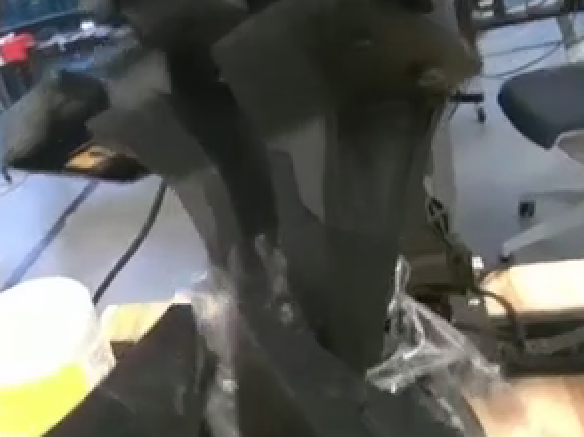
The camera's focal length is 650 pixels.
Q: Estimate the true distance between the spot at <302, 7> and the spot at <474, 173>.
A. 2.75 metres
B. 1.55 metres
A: A
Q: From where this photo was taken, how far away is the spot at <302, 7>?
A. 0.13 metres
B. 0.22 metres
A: A
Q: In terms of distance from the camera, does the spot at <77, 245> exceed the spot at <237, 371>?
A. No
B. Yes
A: B
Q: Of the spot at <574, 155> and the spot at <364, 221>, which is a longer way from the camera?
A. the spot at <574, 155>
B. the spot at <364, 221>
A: A
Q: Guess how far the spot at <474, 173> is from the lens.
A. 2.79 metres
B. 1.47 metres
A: A
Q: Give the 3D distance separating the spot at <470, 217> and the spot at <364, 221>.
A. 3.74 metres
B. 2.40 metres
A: B
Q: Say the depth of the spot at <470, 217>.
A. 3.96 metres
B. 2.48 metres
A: B
